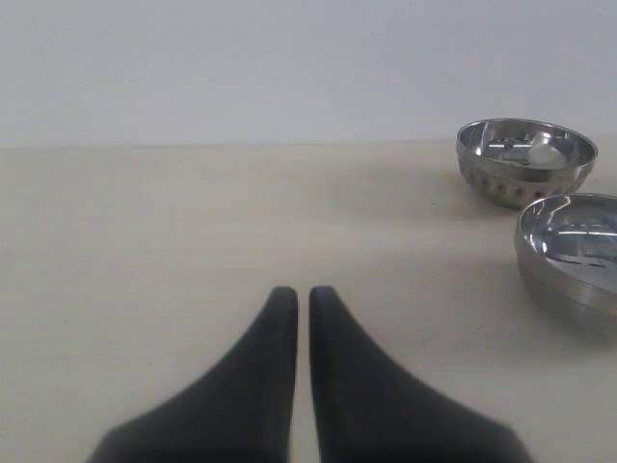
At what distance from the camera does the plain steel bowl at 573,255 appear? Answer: 42.1 cm
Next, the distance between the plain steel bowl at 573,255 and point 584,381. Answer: 12.8 cm
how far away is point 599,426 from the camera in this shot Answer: 29.9 cm
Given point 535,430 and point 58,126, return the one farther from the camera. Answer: point 58,126
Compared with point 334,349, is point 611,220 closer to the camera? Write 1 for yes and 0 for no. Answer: 0
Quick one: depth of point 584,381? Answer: 32.9 cm
